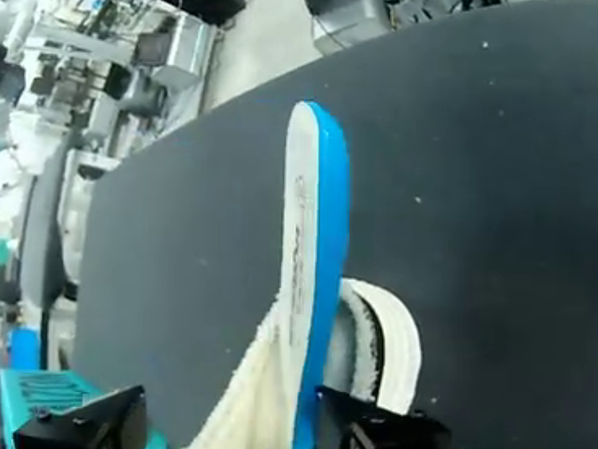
the spot at 12,397 z distance from camera: 0.287 m.
the spot at 229,21 distance to camera: 1.894 m.
the spot at 273,300 camera range: 0.233 m.
lens-to-spot at 416,249 distance: 0.177 m.
dist the spot at 493,290 to the spot at 273,300: 0.144 m.
